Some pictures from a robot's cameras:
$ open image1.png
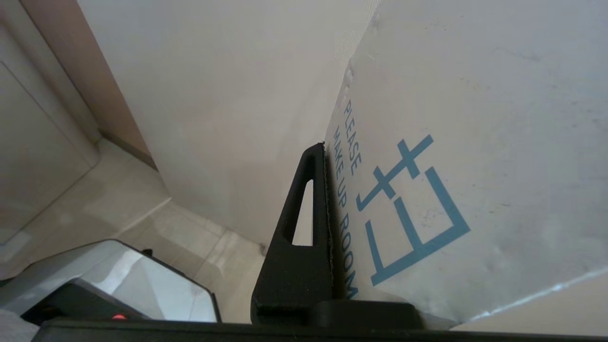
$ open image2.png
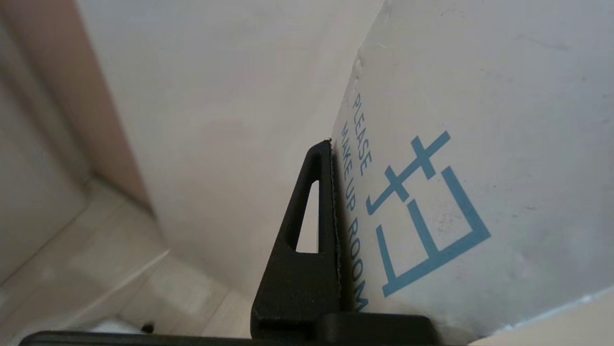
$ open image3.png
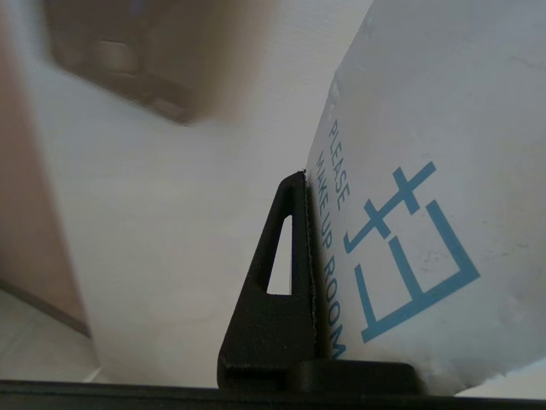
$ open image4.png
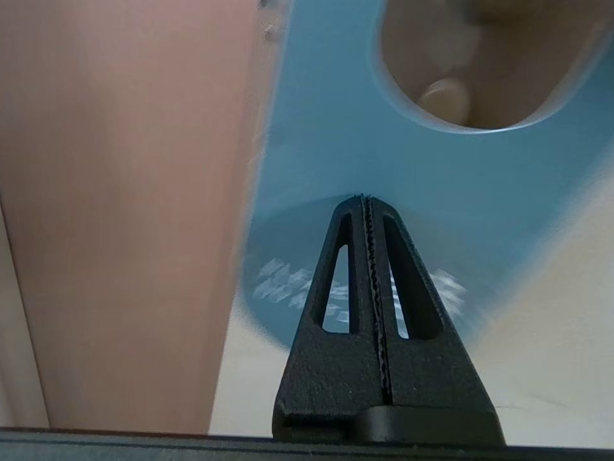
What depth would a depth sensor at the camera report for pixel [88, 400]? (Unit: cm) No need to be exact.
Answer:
64 centimeters
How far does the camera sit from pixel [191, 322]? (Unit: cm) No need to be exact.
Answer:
43 centimeters
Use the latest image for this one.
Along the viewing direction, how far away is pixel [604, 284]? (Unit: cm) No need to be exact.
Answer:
17 centimeters
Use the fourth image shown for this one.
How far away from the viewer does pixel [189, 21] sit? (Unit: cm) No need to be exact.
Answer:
29 centimeters
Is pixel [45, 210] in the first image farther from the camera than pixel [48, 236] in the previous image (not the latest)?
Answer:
Yes
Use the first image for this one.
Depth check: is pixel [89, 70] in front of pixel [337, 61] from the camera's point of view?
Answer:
No
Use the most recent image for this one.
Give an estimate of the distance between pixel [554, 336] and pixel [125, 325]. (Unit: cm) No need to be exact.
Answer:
45 centimeters
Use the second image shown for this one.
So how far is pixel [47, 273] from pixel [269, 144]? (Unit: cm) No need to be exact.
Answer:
89 centimeters
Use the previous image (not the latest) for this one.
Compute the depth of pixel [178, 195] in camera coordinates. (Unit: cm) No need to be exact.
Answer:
25 centimeters
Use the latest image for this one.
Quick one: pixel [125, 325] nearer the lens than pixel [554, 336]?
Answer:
No
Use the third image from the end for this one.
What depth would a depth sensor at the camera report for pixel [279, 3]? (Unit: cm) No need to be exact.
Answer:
20 centimeters
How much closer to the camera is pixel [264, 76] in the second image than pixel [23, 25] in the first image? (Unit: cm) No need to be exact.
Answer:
39 centimeters
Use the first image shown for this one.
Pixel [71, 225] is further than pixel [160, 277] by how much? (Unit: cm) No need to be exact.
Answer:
26 centimeters
